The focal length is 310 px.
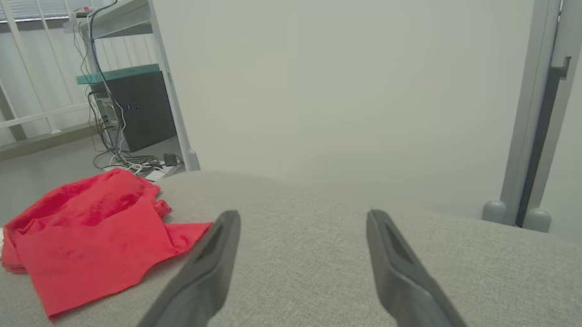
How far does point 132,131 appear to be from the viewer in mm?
1744

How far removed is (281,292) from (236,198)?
21.6cm

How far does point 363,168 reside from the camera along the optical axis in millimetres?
744

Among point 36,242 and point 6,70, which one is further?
point 6,70

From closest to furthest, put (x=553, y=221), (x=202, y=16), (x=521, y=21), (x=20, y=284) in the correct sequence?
(x=20, y=284)
(x=521, y=21)
(x=553, y=221)
(x=202, y=16)

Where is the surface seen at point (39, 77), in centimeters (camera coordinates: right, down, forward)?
(-165.7, -56.7, 210.9)

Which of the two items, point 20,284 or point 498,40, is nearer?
point 20,284

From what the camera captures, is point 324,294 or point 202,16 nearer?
point 324,294

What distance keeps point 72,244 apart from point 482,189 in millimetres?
664

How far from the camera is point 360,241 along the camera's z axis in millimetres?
305

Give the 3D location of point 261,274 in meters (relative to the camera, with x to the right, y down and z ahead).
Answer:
(-0.026, 0.098, 0.270)

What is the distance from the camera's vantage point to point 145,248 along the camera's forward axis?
0.310m

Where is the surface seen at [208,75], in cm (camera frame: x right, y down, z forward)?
(-23.9, -25.3, 93.8)

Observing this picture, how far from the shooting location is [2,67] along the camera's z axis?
6.483 ft

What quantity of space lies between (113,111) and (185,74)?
92.8 cm

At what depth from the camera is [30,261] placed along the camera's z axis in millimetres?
312

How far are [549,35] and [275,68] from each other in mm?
538

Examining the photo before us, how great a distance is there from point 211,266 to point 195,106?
3.288ft

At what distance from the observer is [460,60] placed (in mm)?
557

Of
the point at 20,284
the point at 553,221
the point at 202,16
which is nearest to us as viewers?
the point at 20,284

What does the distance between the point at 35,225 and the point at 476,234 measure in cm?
50.8

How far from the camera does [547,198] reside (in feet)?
1.775

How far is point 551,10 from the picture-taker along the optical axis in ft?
1.529
